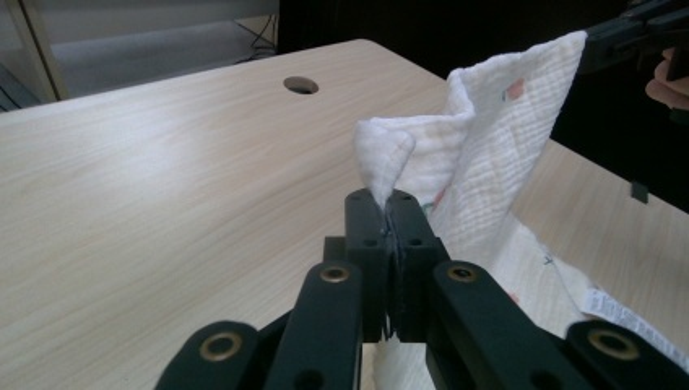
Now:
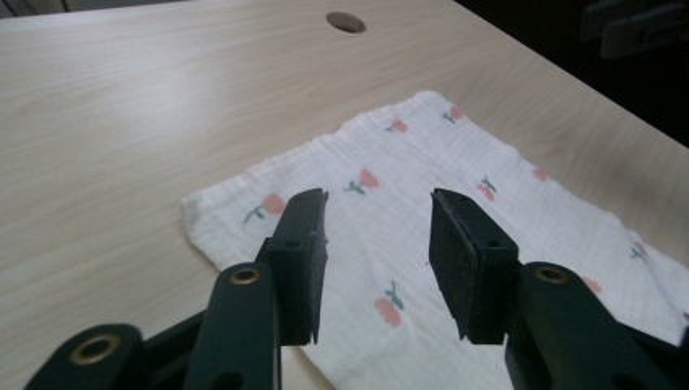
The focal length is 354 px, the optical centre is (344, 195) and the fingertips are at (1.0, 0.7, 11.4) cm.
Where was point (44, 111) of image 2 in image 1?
[42, 188]
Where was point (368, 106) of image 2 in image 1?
[318, 158]
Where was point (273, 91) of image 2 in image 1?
[237, 153]
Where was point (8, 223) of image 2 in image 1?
[15, 284]
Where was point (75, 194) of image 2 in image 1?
[70, 255]
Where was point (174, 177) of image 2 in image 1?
[153, 234]
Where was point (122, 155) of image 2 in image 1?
[109, 219]
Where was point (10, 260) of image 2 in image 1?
[18, 314]
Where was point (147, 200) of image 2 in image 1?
[130, 255]
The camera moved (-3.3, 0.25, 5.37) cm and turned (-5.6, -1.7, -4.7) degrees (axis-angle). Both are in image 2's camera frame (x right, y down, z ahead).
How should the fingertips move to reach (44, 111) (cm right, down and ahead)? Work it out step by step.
Same point in image 1: (42, 188)
Lens distortion: small
Without the rotation = (42, 188) rotated by (5.6, 1.7, 4.7) degrees = (60, 130)
Shift in y = 130 − 111 = 19 px
Pixels from centre = 130 − 195 = -65 px
Depth = (focal length × move down − pixels from centre × move ahead) ÷ shift = (354 × 0.25 − (-65) × 5.37) ÷ 19 = (88.5 − (-349.05)) ÷ 19 = 437.55 ÷ 19 = 23.0 cm
Right of the camera ≈ -19.7 cm
Down from the camera ≈ -5.6 cm
Offset = (right, down, depth) − fingertips = (-19.7, -5.6, 23.0) − (1.0, 0.7, 11.4) = (-20.7, -6.3, 11.6) cm
Would the fingertips close on that exact spot? no
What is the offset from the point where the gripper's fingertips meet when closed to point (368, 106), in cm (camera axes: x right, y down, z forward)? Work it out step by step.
Same point in image 1: (318, 158)
Lens distortion: small
Without the rotation = (318, 158) rotated by (5.6, 1.7, 4.7) degrees = (333, 121)
Shift in x = 333 − 368 = -35 px
Pixels from centre = 333 − 344 = -11 px
Depth = (focal length × move right − pixels from centre × move ahead) ÷ shift = (354 × (-3.3) − (-11) × 5.37) ÷ (-35) = (-1168.2 − (-59.07)) ÷ (-35) = -1109.13 ÷ (-35) = 31.7 cm
Right of the camera = (x − centre x) × depth ÷ focal length = (368 − 344) × 31.7 ÷ 354 = 2.1 cm
Down from the camera = (y − centre y) × depth ÷ focal length = (106 − 195) × 31.7 ÷ 354 = -8.0 cm
Offset = (right, down, depth) − fingertips = (2.1, -8.0, 31.7) − (1.0, 0.7, 11.4) = (1.1, -8.7, 20.3) cm
Would the fingertips close on that exact spot? no
